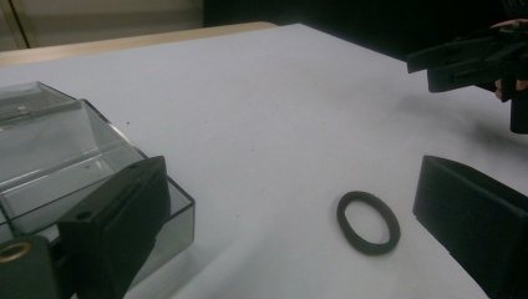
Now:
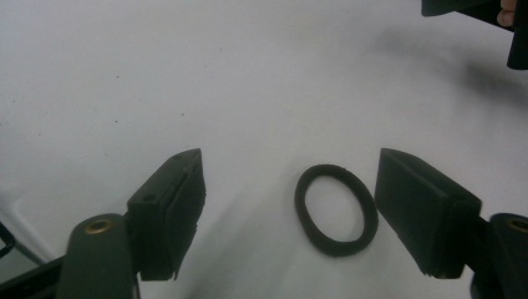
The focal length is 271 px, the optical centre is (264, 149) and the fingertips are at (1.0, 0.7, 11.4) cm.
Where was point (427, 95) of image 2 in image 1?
[442, 146]
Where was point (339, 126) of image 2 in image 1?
[369, 165]
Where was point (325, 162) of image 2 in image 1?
[359, 189]
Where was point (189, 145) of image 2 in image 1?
[249, 172]
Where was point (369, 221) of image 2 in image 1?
[393, 235]
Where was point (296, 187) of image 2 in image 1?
[337, 205]
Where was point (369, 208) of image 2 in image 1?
[393, 226]
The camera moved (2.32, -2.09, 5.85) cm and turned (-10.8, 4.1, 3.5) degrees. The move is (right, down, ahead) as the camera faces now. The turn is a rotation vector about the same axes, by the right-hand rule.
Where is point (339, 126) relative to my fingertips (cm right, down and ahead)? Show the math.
Same point in image 1: (369, 165)
Lens distortion: small
Without the rotation = (369, 165) rotated by (10.8, -4.1, -3.5) degrees = (347, 108)
Shift in y = 108 - 126 = -18 px
Pixels from centre = 108 - 149 = -41 px
Depth = (focal length * move down - pixels from centre * move ahead) / shift = (271 * (-2.09) - (-41) * 5.85) / (-18) = (-566.39 - (-239.85)) / (-18) = -326.54 / (-18) = 18.1 cm
Right of the camera = (x - centre x) * depth / focal length = (339 - 264) * 18.1 / 271 = 5.0 cm
Down from the camera = (y - centre y) * depth / focal length = (126 - 149) * 18.1 / 271 = -1.5 cm
Offset = (right, down, depth) - fingertips = (5.0, -1.5, 18.1) - (1.0, 0.7, 11.4) = (4.0, -2.2, 6.7) cm
If I closed now, would that point be between the fingertips? no
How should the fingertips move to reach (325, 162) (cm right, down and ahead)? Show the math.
Same point in image 1: (359, 189)
Lens distortion: small
Without the rotation = (359, 189) rotated by (10.8, -4.1, -3.5) degrees = (338, 132)
Shift in y = 132 - 162 = -30 px
Pixels from centre = 132 - 149 = -17 px
Depth = (focal length * move down - pixels from centre * move ahead) / shift = (271 * (-2.09) - (-17) * 5.85) / (-30) = (-566.39 - (-99.45)) / (-30) = -466.94 / (-30) = 15.6 cm
Right of the camera = (x - centre x) * depth / focal length = (325 - 264) * 15.6 / 271 = 3.5 cm
Down from the camera = (y - centre y) * depth / focal length = (162 - 149) * 15.6 / 271 = 0.7 cm
Offset = (right, down, depth) - fingertips = (3.5, 0.7, 15.6) - (1.0, 0.7, 11.4) = (2.5, 0.0, 4.2) cm
If I closed now, would that point be between the fingertips? no
